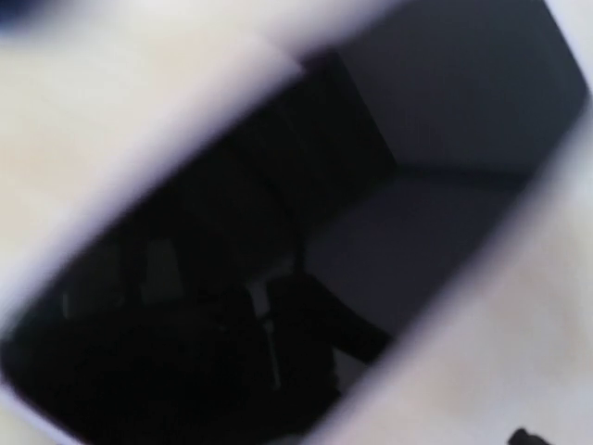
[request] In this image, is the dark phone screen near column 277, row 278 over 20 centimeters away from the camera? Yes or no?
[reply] no
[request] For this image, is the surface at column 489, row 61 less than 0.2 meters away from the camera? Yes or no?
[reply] yes
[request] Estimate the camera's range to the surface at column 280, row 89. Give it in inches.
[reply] 3.8 inches or so.
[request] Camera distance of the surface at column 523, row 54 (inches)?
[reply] That's 4.6 inches.
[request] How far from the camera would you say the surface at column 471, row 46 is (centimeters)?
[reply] Depth: 11.2 centimeters.
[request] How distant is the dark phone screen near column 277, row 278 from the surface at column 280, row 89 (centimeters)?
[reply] 4.1 centimeters
